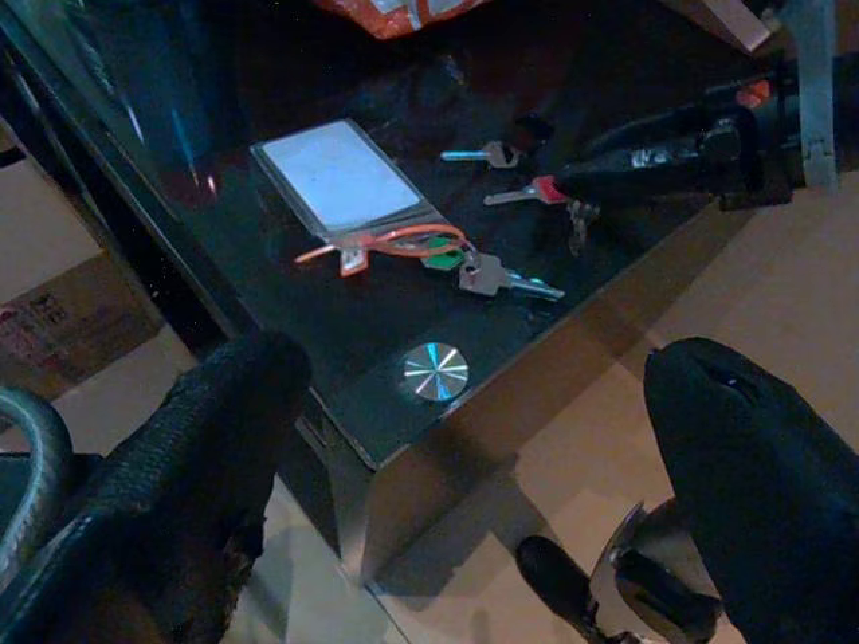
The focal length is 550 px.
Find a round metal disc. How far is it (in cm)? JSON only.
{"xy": [435, 370], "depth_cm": 26.1}
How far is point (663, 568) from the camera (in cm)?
40.8
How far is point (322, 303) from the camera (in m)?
0.271
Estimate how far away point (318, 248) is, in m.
0.284
